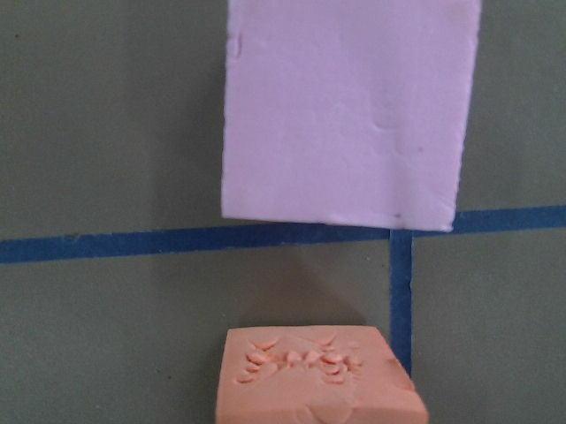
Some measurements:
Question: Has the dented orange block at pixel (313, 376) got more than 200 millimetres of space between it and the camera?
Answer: nope

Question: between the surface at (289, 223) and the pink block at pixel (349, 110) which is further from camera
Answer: the surface at (289, 223)

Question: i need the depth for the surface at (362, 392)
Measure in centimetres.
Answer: about 12.3 centimetres

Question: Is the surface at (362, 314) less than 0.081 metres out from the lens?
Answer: nope

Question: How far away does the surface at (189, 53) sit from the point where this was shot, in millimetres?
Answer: about 154 millimetres

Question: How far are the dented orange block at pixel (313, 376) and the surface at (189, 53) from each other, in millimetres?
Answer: about 123 millimetres

